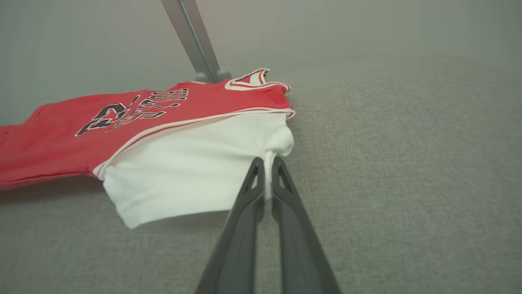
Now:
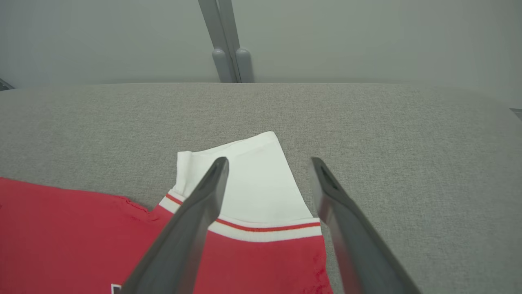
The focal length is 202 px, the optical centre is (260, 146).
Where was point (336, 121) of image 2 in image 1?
[299, 92]
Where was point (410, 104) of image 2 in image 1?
[376, 67]
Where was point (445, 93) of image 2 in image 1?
[412, 54]
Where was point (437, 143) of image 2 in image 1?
[410, 92]
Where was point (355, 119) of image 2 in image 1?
[318, 88]
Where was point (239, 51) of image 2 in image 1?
[219, 71]
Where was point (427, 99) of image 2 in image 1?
[394, 61]
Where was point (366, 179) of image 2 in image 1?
[333, 135]
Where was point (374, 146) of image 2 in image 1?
[340, 106]
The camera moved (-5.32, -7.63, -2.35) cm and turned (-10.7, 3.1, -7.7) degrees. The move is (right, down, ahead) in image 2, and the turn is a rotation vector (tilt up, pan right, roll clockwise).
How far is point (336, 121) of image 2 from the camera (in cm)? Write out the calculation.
Match in image 1: (299, 92)
Lens distortion: small
With the camera's turn undone = (299, 92) rotated by (10.7, -3.1, 7.7) degrees = (300, 55)
Shift in y = 55 - 121 = -66 px
Pixels from centre = 55 - 146 = -91 px
Depth = (focal length · move down - pixels from centre · move ahead) / shift = (202 · (-7.63) - (-91) · (-2.35)) / (-66) = (-1541.26 - 213.85) / (-66) = -1755.11 / (-66) = 26.6 cm
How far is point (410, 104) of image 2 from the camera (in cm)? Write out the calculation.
Match in image 1: (376, 67)
Lens distortion: small
With the camera's turn undone = (376, 67) rotated by (10.7, -3.1, 7.7) degrees = (384, 40)
Shift in y = 40 - 104 = -64 px
Pixels from centre = 40 - 146 = -106 px
Depth = (focal length · move down - pixels from centre · move ahead) / shift = (202 · (-7.63) - (-106) · (-2.35)) / (-64) = (-1541.26 - 249.1) / (-64) = -1790.36 / (-64) = 28.0 cm
